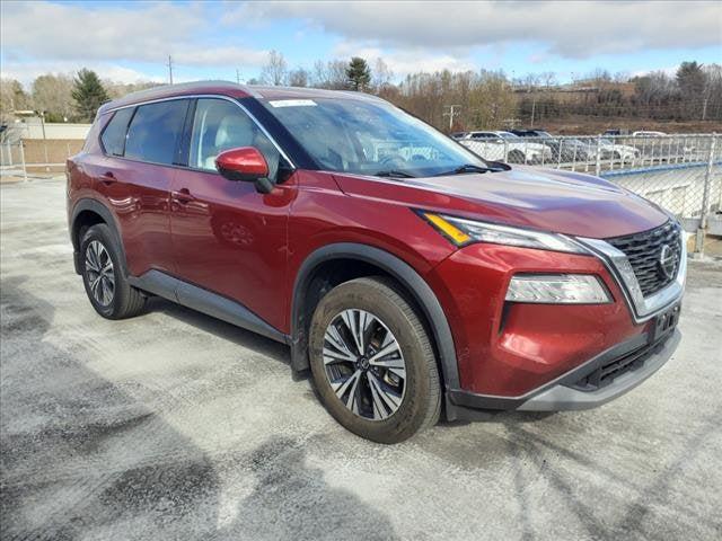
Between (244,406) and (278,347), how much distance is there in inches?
37.8

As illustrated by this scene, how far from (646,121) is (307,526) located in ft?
169

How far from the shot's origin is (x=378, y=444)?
9.75ft

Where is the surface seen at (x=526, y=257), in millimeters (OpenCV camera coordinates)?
(663, -52, 2385)

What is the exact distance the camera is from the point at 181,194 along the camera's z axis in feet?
12.4

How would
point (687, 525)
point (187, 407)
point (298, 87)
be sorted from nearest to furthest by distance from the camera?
1. point (687, 525)
2. point (187, 407)
3. point (298, 87)

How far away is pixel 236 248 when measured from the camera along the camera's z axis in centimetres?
344

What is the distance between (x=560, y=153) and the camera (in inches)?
611

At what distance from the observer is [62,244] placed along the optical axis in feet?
28.9

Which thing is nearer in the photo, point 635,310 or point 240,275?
point 635,310

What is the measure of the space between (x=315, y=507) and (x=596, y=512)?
1154 mm

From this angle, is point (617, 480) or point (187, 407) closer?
point (617, 480)

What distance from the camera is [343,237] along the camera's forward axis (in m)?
2.86

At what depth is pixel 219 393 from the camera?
3.59 metres

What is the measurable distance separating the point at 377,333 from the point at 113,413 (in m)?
1.65

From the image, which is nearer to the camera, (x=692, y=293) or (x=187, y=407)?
(x=187, y=407)

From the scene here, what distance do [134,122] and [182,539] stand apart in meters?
3.29

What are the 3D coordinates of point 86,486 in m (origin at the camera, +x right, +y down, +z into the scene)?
(-1.23, 0.97, 2.67)

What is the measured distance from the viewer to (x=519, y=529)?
7.66 feet

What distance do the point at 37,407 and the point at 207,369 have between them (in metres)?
1.00

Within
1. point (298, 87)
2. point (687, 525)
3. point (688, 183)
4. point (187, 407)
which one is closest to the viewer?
point (687, 525)

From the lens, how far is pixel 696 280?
241 inches

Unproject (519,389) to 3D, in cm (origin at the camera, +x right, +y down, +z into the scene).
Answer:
(66, 50, 248)
